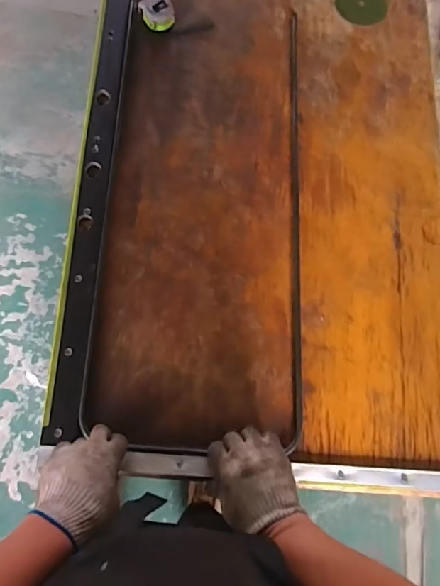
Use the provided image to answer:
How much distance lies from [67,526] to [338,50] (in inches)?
36.83

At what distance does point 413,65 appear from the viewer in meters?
0.905

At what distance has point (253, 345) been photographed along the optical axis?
0.719 metres

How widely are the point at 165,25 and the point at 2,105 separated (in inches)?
43.79

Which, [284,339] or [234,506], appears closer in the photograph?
[234,506]

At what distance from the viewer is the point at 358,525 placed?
1.376 meters

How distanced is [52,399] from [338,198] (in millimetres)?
579

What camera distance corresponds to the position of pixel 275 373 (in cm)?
70.7

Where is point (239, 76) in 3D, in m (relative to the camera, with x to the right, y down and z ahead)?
(0.035, -0.410, 0.876)

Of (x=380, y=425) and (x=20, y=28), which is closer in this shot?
(x=380, y=425)

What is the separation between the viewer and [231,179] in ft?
2.637

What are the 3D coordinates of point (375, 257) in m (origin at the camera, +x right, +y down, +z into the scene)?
(0.258, -0.058, 0.783)

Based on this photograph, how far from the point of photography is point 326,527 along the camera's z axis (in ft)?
4.460

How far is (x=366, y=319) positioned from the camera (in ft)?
2.461

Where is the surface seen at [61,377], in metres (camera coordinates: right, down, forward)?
(-0.240, 0.129, 0.660)

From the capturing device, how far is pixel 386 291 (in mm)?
768

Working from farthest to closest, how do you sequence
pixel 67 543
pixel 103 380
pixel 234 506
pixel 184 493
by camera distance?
pixel 184 493
pixel 103 380
pixel 234 506
pixel 67 543

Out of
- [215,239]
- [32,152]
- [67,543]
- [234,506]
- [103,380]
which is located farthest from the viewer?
[32,152]

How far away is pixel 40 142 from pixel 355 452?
1549mm

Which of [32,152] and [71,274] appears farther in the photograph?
[32,152]

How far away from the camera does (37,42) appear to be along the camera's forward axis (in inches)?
71.52

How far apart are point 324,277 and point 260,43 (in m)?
0.484

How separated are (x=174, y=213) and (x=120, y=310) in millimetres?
191
